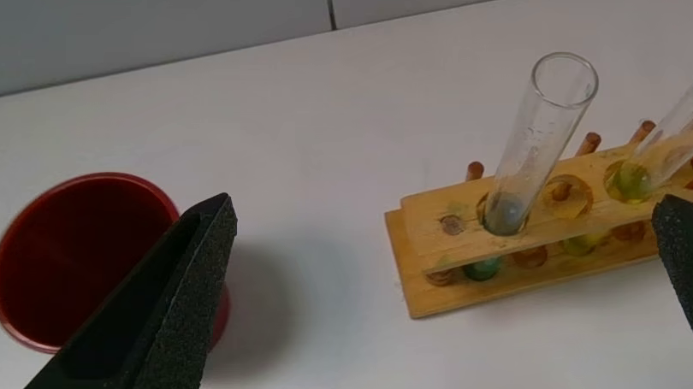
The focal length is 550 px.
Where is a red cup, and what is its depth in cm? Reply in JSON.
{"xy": [83, 234], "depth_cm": 27.0}
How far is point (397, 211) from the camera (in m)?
0.334
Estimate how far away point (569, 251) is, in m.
0.320
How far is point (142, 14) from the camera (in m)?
0.349
